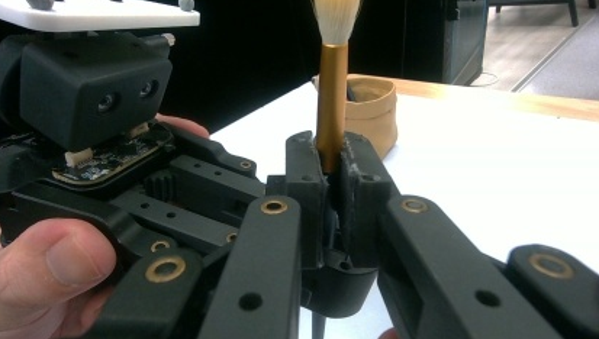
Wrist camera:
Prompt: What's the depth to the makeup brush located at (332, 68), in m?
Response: 0.09 metres

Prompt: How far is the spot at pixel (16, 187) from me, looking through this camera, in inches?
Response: 4 inches

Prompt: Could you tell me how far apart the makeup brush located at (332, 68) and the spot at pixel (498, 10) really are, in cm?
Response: 428 centimetres

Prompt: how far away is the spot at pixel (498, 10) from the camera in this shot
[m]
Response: 3.37 metres

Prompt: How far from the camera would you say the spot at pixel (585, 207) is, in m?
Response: 0.25 metres

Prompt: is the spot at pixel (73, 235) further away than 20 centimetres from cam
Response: no

